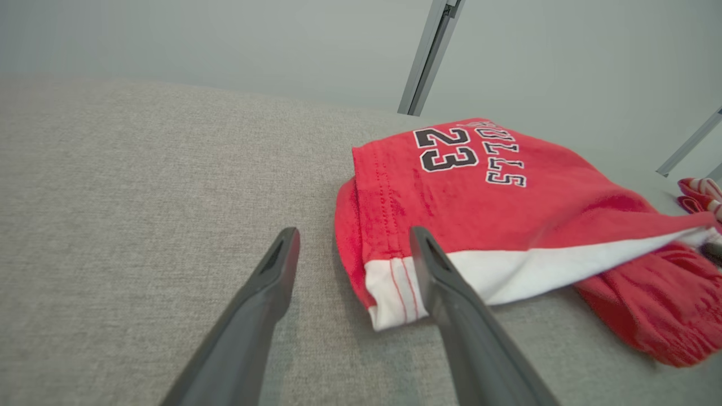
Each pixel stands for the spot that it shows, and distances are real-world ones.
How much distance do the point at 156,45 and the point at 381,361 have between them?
601 mm

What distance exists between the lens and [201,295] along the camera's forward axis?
0.122 metres

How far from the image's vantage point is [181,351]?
0.345 ft

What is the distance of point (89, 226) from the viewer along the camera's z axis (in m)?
0.134

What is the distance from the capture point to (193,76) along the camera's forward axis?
0.509 meters

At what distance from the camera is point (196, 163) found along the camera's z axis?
0.186 m

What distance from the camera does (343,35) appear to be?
511 mm

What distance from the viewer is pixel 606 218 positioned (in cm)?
15.4

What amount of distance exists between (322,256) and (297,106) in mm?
207

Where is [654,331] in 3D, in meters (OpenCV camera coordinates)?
(0.151, 0.069, 0.133)

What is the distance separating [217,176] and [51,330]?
107mm

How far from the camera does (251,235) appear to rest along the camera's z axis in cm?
15.1

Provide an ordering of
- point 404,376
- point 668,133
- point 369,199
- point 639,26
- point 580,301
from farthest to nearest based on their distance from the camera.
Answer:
point 668,133 → point 639,26 → point 580,301 → point 369,199 → point 404,376

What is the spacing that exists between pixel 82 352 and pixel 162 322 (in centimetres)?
2.7

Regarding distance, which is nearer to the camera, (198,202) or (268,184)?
(198,202)

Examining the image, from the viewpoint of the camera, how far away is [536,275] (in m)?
0.130

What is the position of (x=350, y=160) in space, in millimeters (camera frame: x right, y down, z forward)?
(-7, -29, 227)

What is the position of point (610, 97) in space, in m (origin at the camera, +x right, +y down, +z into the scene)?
(0.654, -0.262, 0.696)

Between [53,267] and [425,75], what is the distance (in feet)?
2.054

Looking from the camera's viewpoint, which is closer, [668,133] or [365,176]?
[365,176]

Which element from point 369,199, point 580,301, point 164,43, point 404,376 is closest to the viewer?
point 404,376

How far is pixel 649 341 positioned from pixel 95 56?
758 mm
